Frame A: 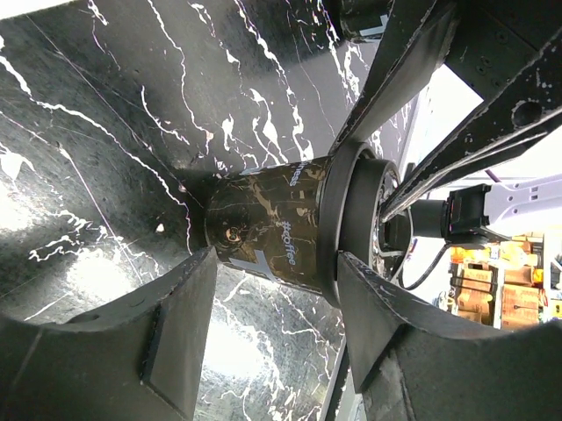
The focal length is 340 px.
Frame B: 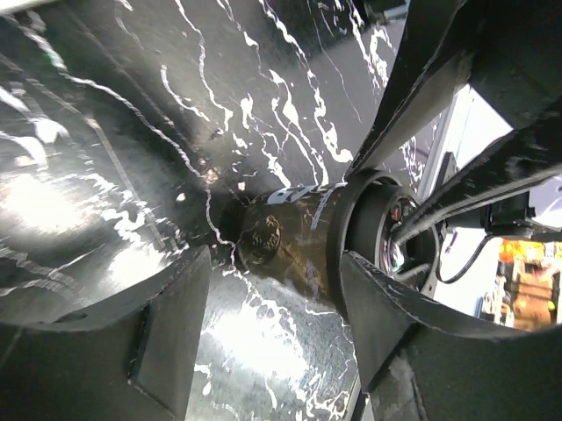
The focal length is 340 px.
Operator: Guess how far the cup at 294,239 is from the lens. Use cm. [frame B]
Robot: 18.9cm.
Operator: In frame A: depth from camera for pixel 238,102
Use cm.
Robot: 23.7cm.
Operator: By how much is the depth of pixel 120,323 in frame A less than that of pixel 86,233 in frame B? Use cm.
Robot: 9.9cm.
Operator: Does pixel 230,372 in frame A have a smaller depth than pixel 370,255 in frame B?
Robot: No.
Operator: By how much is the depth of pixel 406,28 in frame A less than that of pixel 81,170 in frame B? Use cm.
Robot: 3.0cm.
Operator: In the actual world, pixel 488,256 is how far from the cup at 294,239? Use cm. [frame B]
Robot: 86.0cm.
